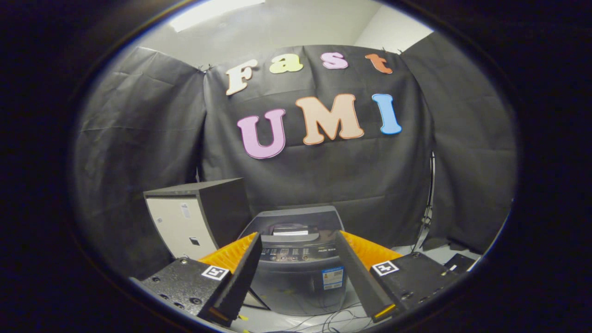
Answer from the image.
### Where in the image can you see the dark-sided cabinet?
x=194, y=222

